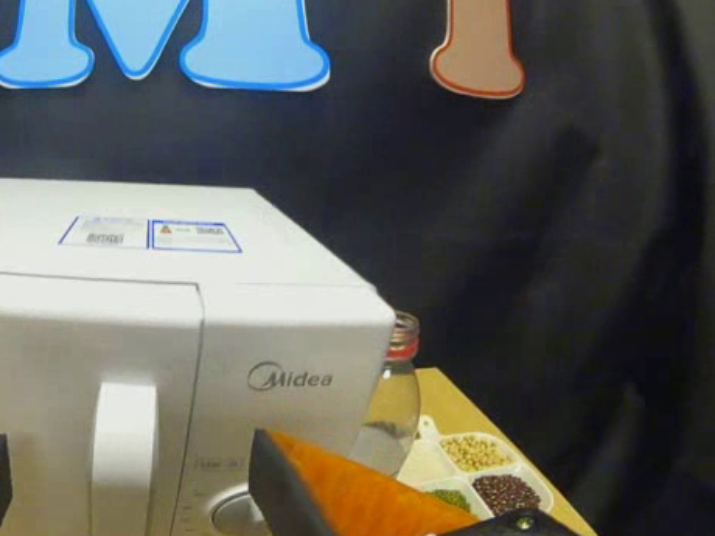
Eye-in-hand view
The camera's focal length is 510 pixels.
Prompt: Which is farther out, the point at (282, 207) or the point at (33, 381)? Answer in a sentence.
Response: That's the point at (282, 207).

Prompt: Check whether the point at (185, 460) lies at a greater depth than the divided tray seen at (476, 468).
Response: no

Prompt: What is the distance between the camera and the vertical door handle seen at (125, 491)? [centimetres] Tell me briefly.
Response: Around 13.9cm.

Prompt: Can you tell how far the point at (459, 277) is from the camera? [centimetres] Tell me briefly.
Response: 61.2cm, roughly.

